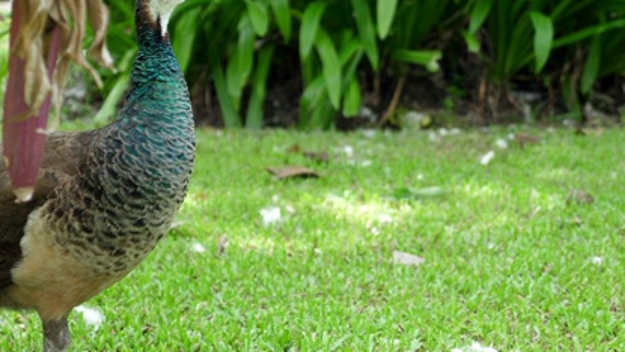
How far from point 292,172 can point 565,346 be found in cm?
207

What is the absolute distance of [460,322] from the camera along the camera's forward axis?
3.26 meters

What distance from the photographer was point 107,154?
2.42m

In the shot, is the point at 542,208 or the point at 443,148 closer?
the point at 542,208

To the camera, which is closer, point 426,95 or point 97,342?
point 97,342

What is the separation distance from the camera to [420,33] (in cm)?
624

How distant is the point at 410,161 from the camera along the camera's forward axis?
524 cm

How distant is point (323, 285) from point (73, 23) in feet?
7.49

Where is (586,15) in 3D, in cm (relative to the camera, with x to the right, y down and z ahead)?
(187, -109, 631)

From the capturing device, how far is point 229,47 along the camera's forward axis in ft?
20.6

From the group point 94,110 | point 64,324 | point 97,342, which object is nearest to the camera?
point 64,324

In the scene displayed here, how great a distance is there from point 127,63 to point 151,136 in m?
3.79

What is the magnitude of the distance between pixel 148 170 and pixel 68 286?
39 cm

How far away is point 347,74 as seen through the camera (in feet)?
19.5

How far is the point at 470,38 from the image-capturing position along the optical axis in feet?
19.3

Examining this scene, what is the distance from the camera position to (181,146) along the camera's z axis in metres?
2.49

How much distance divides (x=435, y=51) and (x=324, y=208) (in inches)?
79.3

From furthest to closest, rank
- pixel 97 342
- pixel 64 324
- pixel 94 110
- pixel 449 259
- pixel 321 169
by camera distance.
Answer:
1. pixel 94 110
2. pixel 321 169
3. pixel 449 259
4. pixel 97 342
5. pixel 64 324

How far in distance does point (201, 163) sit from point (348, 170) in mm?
822

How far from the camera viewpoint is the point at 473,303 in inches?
134

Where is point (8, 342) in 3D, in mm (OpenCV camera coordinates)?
(-1031, 564, 3071)

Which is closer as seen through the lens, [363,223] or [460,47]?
[363,223]

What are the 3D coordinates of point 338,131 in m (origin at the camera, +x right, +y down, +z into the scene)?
(0.17, -0.30, 6.16)
